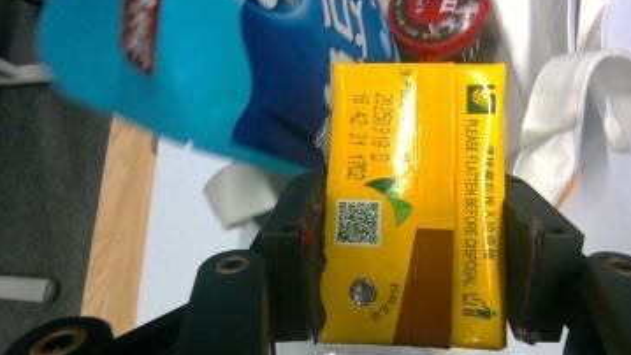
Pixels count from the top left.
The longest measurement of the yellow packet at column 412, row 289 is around 6.7cm.
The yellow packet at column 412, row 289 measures 4.1cm across.
